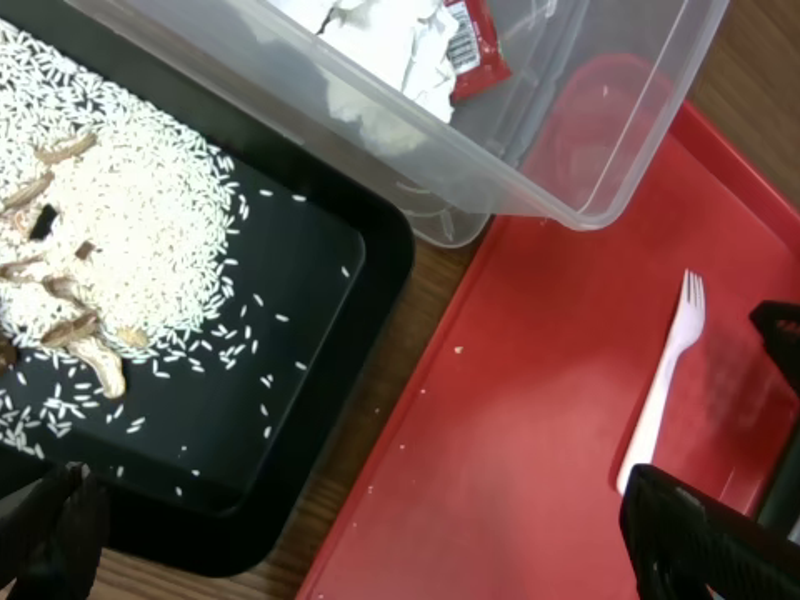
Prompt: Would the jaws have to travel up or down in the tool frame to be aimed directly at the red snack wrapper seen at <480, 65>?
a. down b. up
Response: b. up

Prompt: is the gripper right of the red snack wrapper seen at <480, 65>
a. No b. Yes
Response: a. No

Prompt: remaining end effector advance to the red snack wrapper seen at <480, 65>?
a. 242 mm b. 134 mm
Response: a. 242 mm

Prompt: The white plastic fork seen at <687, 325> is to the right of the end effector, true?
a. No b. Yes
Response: b. Yes

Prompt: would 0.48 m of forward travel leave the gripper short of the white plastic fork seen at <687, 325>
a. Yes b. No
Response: b. No

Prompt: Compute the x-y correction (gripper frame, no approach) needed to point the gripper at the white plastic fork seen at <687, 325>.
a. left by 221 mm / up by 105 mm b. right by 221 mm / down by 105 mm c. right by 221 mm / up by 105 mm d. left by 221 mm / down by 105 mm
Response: b. right by 221 mm / down by 105 mm

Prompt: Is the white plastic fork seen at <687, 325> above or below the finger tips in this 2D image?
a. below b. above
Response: b. above

